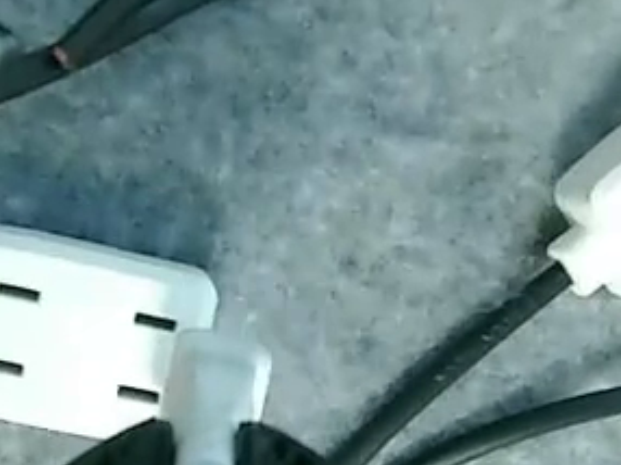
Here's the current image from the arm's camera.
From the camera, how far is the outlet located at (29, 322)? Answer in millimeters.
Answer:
The depth is 160 mm.
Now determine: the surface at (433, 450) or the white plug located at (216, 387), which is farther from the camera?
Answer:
Probably the surface at (433, 450).
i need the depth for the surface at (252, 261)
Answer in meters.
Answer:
I'd say 0.183 m.
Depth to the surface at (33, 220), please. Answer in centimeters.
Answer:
Somewhere near 17.4 cm.
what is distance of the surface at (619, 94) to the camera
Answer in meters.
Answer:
Approximately 0.198 m.
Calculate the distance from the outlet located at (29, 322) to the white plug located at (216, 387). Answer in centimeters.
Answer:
roughly 4.0 cm
